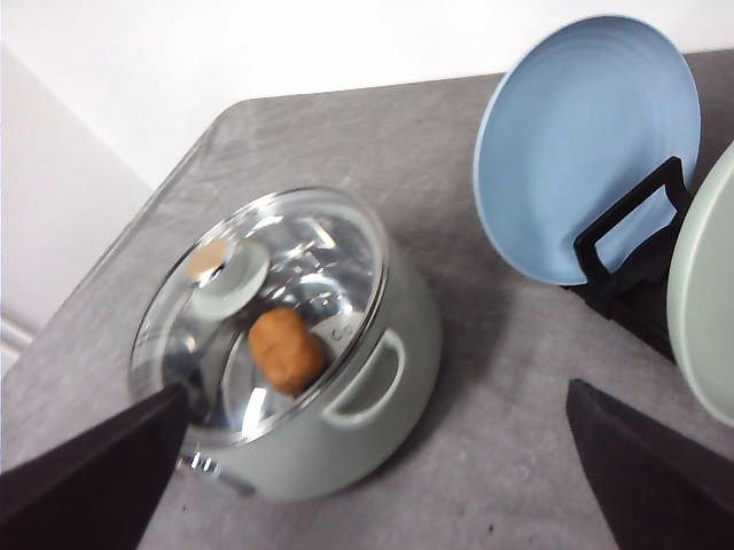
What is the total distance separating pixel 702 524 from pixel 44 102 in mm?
1597

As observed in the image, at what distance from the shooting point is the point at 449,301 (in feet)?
1.66

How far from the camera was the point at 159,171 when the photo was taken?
4.822ft

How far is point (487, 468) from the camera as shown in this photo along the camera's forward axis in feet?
1.31

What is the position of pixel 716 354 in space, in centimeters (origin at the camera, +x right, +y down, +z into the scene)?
(18.0, 4.3, 27.7)

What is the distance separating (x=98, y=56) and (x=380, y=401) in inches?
44.88

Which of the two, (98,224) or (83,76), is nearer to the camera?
(83,76)

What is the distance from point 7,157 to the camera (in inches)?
50.16

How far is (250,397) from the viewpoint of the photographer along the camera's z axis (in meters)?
0.49

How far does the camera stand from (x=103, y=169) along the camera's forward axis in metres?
1.47

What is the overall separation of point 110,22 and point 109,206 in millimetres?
625

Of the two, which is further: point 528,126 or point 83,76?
point 83,76

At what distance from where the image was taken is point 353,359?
35.1 cm

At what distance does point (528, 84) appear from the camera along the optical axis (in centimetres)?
37.6

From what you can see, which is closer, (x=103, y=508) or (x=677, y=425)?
(x=103, y=508)

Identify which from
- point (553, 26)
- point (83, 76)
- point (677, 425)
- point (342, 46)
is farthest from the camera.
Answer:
point (83, 76)

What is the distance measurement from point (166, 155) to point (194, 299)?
1.10 metres

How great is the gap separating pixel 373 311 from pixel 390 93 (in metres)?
0.52

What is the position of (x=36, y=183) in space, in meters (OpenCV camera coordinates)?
(-0.874, -0.230, 1.336)

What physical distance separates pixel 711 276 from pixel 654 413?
0.490 ft

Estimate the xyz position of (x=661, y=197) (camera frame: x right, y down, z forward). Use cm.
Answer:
(23.5, -6.3, 43.1)

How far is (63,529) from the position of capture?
0.07 metres

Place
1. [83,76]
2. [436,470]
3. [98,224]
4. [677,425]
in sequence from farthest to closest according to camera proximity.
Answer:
[98,224], [83,76], [436,470], [677,425]
